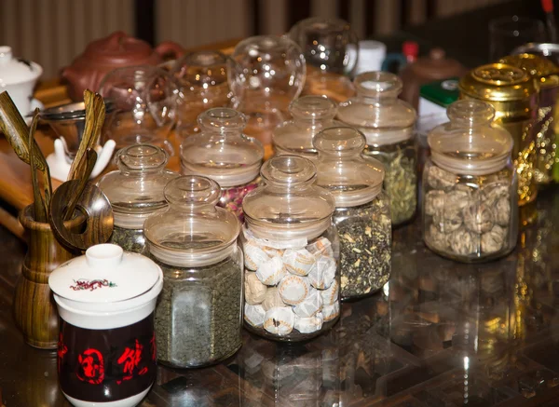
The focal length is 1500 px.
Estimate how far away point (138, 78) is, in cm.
165.0
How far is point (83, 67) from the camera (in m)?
1.72
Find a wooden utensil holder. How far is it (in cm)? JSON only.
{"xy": [37, 283], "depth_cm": 133.2}
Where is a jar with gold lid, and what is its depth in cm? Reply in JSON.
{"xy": [511, 115], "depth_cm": 155.6}
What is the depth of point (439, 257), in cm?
152.8
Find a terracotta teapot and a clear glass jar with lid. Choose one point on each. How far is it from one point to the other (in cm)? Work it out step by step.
Terracotta teapot: at (113, 60), depth: about 170.8 cm
Clear glass jar with lid: at (196, 276), depth: about 129.4 cm
Gap across the image: about 25.4 cm
Depth gap = 170.8 - 129.4 = 41.4 cm
Straight-line distance = sqrt(gap across the image^2 + depth gap^2) = sqrt(25.4^2 + 41.4^2) = 48.6 cm
